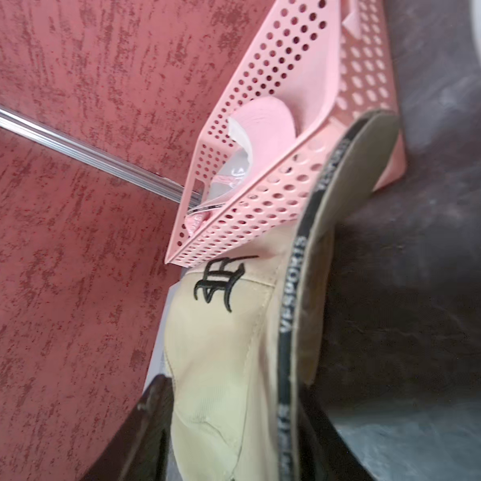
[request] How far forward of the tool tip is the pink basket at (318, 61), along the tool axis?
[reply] 33.8 centimeters
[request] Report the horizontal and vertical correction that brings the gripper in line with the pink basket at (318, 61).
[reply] 12.1 centimeters to the right / 11.9 centimeters up
